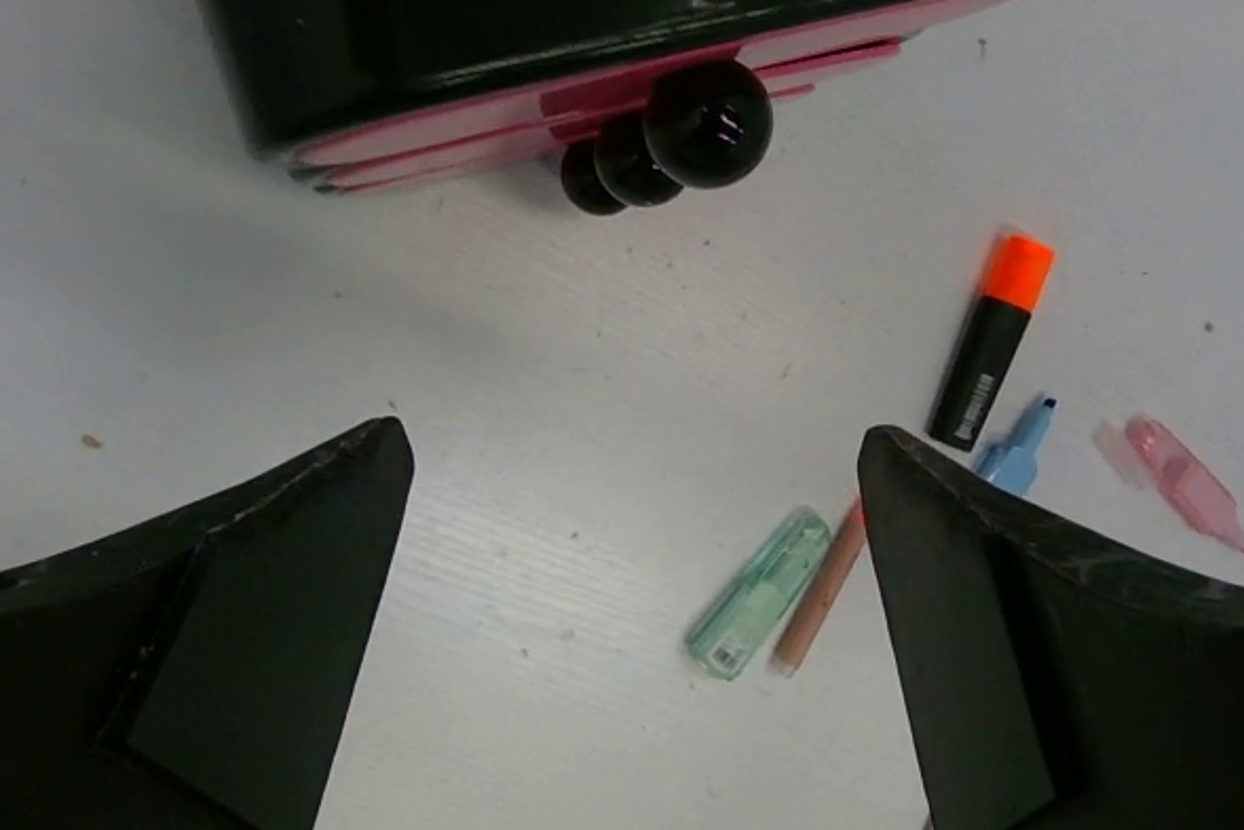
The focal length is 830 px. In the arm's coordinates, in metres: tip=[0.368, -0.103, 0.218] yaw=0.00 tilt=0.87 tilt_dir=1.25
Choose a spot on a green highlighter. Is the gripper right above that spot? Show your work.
Green highlighter: pixel (744, 615)
Spot straight below the gripper: (480, 354)
Gap right in the picture ≈ 0.113 m
Gap up in the picture ≈ -0.119 m
Picture right, in the arm's axes = (cos(yaw), sin(yaw)) = (cos(0.00), sin(0.00)) = (1.000, 0.000)
Picture up, in the arm's axes = (-sin(yaw), cos(yaw)) = (0.000, 1.000)
Move = gap right * picture right + gap up * picture up = 0.113 * (1.000, 0.000) + (-0.119) * (0.000, 1.000) = (0.113, -0.119) m
Target = tip + move = (0.368, -0.103) + (0.113, -0.119) = (0.481, -0.222) m
Distance to move = sqrt(0.113^2 + (-0.119)^2) = 0.164 m
Lined up (within 0.02 m)? 0.164 >= 0.02, so no
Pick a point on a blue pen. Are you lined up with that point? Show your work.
Blue pen: pixel (1006, 465)
Spot straight below the gripper: (480, 354)
Gap right in the picture ≈ 0.251 m
Gap up in the picture ≈ -0.060 m
Picture right, in the arm's axes = (cos(yaw), sin(yaw)) = (cos(0.00), sin(0.00)) = (1.000, 0.000)
Picture up, in the arm's axes = (-sin(yaw), cos(yaw)) = (0.000, 1.000)
Move = gap right * picture right + gap up * picture up = 0.251 * (1.000, 0.000) + (-0.060) * (0.000, 1.000) = (0.251, -0.060) m
Target = tip + move = (0.368, -0.103) + (0.251, -0.060) = (0.619, -0.163) m
Distance to move = sqrt(0.251^2 + (-0.060)^2) = 0.258 m
Lined up (within 0.02 m)? 0.258 >= 0.02, so no
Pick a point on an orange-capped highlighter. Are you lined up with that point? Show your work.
Orange-capped highlighter: pixel (1021, 267)
Spot straight below the gripper: (480, 354)
Gap right in the picture ≈ 0.249 m
Gap up in the picture ≈ 0.037 m
Picture right, in the arm's axes = (cos(yaw), sin(yaw)) = (cos(0.00), sin(0.00)) = (1.000, 0.000)
Picture up, in the arm's axes = (-sin(yaw), cos(yaw)) = (0.000, 1.000)
Move = gap right * picture right + gap up * picture up = 0.249 * (1.000, 0.000) + 0.037 * (0.000, 1.000) = (0.249, 0.037) m
Target = tip + move = (0.368, -0.103) + (0.249, 0.037) = (0.617, -0.066) m
Distance to move = sqrt(0.249^2 + 0.037^2) = 0.252 m
Lined up (within 0.02 m)? 0.252 >= 0.02, so no
